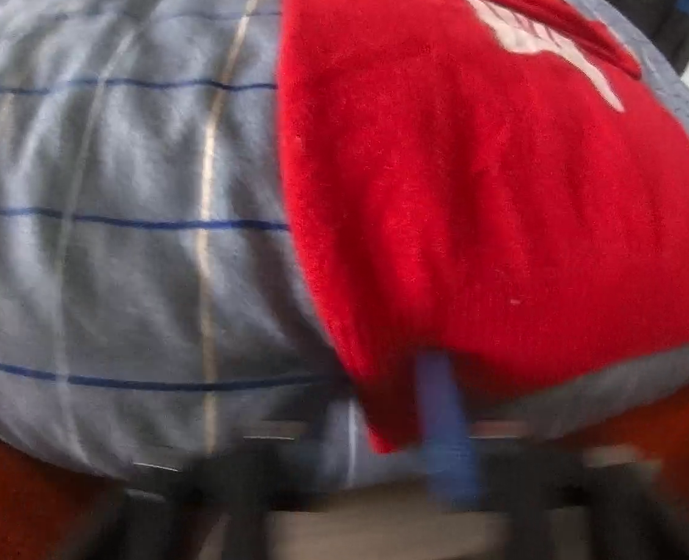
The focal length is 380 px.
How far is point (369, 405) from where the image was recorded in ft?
0.337

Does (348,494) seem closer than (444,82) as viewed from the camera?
Yes

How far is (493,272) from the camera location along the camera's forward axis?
4.39 inches

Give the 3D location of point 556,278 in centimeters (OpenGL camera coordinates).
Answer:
(7.2, 0.0, -11.4)

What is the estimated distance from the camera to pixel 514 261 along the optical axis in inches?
4.41

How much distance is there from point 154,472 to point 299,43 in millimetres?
147

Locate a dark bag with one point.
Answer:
(669, 9)

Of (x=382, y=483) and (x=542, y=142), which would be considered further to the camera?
(x=542, y=142)

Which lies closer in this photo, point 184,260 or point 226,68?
point 184,260

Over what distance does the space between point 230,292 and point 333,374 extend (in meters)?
0.036

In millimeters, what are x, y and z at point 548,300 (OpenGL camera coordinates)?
(69, -7, -114)

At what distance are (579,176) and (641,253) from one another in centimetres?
4.4

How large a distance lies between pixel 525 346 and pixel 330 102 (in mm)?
106

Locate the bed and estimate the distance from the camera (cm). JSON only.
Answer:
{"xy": [81, 163], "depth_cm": 9.3}

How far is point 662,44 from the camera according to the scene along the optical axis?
107.7cm

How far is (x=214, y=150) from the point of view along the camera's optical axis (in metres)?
0.107

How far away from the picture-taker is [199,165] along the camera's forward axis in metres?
0.104

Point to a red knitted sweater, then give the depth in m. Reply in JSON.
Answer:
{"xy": [480, 149], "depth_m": 0.124}

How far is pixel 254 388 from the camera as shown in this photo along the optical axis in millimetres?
97

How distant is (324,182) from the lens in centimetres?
11.1
